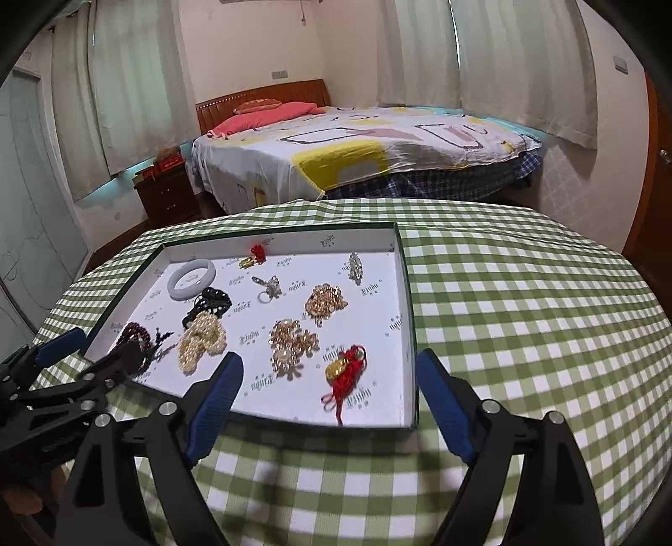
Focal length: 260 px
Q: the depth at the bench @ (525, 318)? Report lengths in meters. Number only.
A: 0.186
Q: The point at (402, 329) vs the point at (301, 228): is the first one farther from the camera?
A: nope
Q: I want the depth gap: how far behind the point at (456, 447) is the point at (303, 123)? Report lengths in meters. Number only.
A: 1.077
